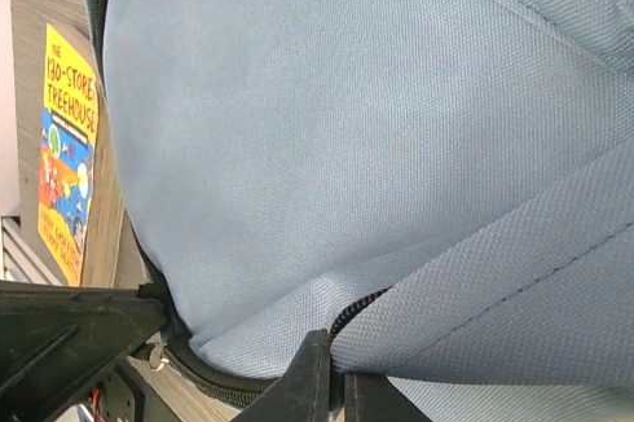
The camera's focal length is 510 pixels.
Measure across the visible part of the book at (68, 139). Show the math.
Real size ≈ 20.3 cm
Edge pixels: (62, 273), (74, 40)
Size in pixels = √((74 - 62)² + (273 - 40)²) = 233 px
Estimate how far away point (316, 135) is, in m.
0.207
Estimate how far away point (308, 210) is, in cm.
21.0
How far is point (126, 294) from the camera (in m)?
0.229
